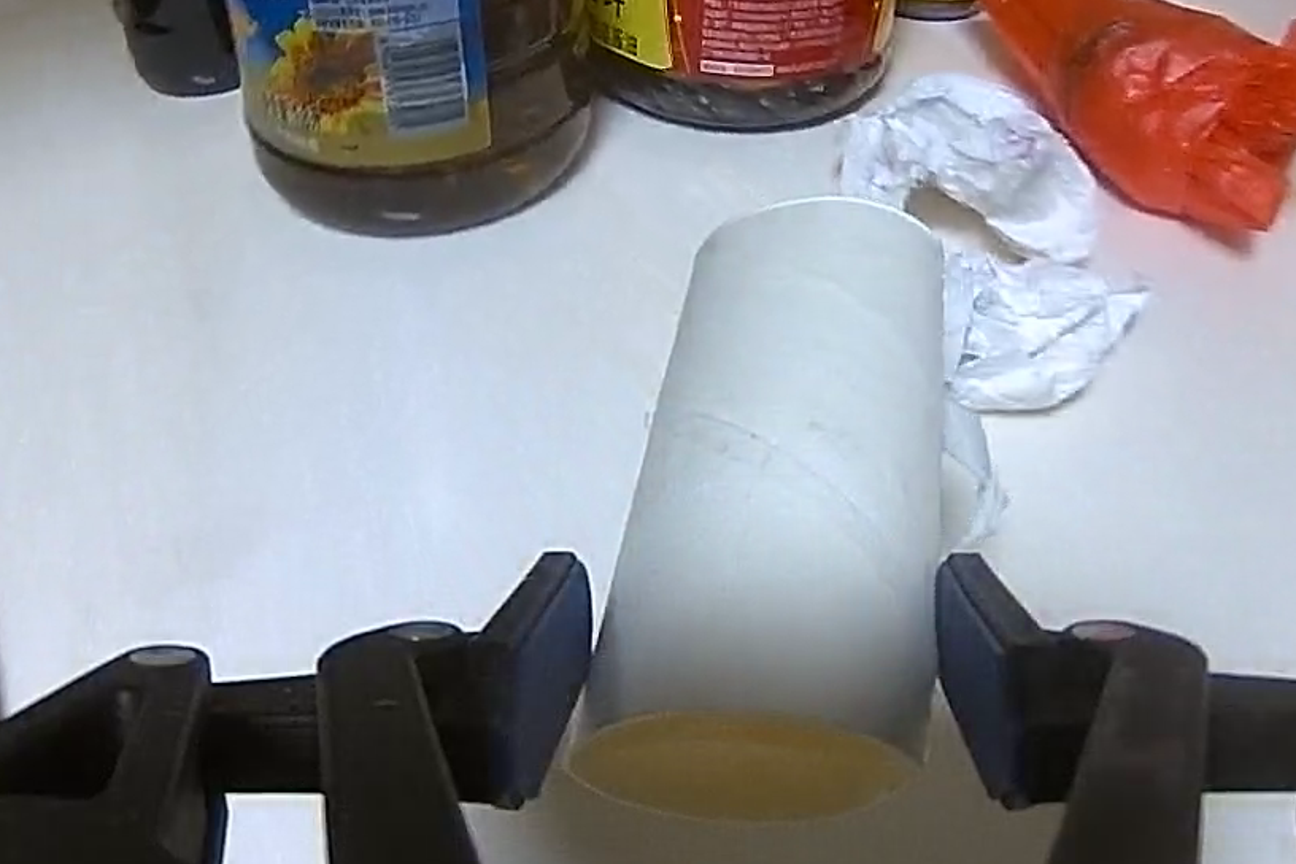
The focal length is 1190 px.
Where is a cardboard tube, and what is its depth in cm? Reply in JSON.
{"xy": [764, 664], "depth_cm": 12.7}
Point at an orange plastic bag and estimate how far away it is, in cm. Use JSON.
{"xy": [1179, 105], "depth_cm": 35.2}
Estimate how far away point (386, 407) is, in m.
0.289
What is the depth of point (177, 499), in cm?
25.8
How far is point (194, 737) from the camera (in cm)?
8.1
